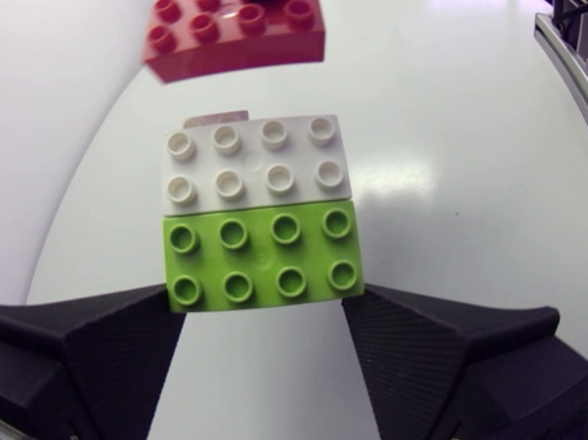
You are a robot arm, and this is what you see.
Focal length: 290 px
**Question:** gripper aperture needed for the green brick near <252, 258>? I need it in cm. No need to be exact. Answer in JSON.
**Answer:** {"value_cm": 3}

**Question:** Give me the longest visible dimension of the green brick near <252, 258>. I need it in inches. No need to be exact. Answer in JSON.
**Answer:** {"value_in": 3}

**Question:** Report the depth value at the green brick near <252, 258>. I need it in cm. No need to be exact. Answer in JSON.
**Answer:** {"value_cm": 10}

